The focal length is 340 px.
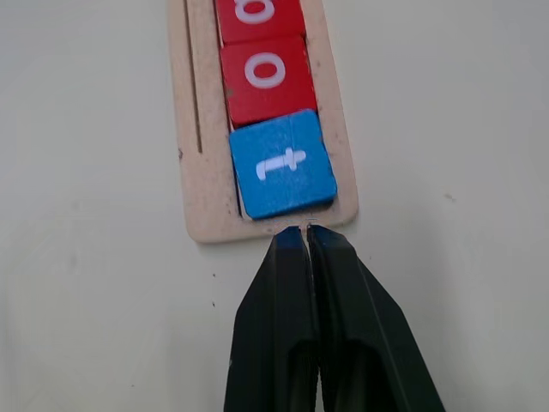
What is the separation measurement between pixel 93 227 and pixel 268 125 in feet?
0.262

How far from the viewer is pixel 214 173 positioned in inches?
5.24

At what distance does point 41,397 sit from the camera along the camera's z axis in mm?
124

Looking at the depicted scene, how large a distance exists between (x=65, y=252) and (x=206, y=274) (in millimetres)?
58

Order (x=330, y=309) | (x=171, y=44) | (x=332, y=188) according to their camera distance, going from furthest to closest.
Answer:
(x=171, y=44) > (x=332, y=188) > (x=330, y=309)

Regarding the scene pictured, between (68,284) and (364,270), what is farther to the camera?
(68,284)

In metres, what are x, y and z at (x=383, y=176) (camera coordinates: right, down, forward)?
(0.044, -0.011, 0.131)

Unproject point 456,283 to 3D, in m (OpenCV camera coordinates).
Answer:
(0.071, 0.030, 0.127)

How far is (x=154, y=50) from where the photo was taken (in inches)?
5.65

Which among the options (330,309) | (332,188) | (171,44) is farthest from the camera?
(171,44)

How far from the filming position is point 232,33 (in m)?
0.135

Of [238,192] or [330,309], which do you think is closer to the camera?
[330,309]

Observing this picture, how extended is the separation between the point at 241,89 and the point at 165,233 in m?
0.064

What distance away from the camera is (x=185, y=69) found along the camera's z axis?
0.464 ft

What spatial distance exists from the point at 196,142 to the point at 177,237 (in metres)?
0.038

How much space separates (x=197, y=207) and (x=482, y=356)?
0.121 meters

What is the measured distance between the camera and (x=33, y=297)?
13.0 centimetres

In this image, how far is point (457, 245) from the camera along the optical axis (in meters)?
0.129

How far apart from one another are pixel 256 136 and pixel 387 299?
7.6 cm

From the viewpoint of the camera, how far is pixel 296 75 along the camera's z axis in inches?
5.13

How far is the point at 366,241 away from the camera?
0.416 feet

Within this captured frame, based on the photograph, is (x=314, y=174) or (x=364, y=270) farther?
(x=314, y=174)

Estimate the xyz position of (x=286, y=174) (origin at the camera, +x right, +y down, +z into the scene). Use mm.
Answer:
(6, -11, 120)
